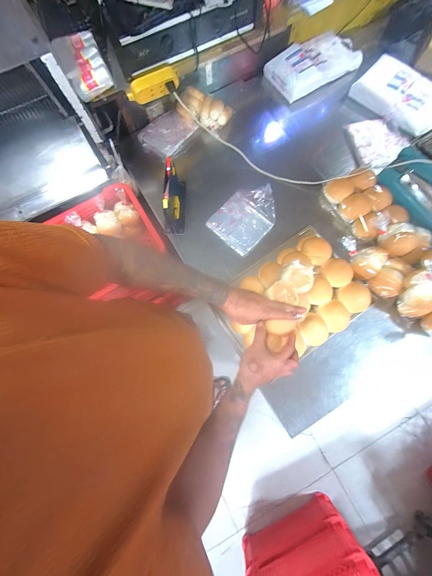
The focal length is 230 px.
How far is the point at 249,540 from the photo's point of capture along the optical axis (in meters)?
1.140

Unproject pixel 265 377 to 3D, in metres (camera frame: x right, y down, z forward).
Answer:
(0.101, 0.183, 0.465)

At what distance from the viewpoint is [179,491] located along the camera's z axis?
1.171ft

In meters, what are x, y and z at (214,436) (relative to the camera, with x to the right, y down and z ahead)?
(-0.003, 0.265, 0.405)

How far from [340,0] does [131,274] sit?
1.287 m

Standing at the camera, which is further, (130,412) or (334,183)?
(334,183)

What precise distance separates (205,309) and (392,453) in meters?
1.324

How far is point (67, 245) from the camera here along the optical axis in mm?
300

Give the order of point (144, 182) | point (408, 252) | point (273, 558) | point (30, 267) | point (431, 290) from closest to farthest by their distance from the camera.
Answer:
point (30, 267) < point (431, 290) < point (408, 252) < point (144, 182) < point (273, 558)

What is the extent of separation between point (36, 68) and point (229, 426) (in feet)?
3.281

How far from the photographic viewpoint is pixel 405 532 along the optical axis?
118.0cm

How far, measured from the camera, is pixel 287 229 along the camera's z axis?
83.2 cm

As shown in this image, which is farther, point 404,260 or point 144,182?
point 144,182

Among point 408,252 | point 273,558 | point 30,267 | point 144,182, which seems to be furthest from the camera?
point 273,558

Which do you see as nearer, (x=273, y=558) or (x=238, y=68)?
(x=238, y=68)

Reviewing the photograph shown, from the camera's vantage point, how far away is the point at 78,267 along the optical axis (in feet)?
0.992

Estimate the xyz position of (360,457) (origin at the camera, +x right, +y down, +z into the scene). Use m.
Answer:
(0.817, 0.964, 1.288)

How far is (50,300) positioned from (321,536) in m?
1.488

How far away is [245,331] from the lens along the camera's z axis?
70.1 centimetres

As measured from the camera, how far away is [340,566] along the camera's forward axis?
0.880 metres

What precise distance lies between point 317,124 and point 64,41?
0.916m

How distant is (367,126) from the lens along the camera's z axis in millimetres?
865

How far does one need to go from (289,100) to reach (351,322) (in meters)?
0.889
